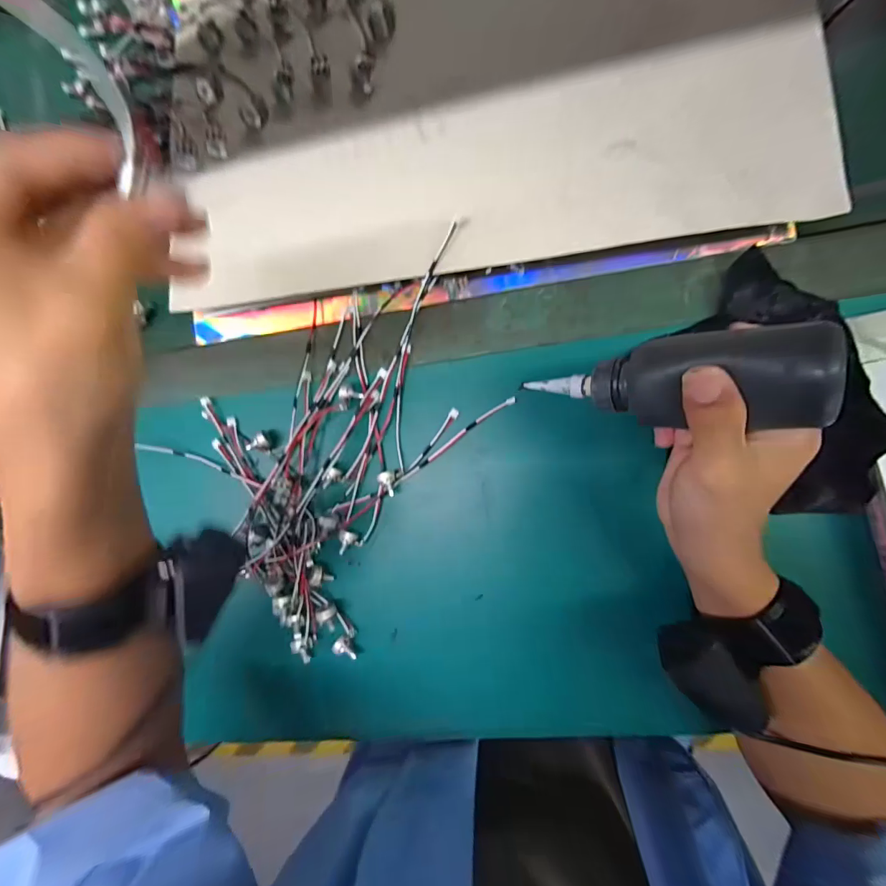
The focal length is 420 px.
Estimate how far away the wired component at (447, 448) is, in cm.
33.5
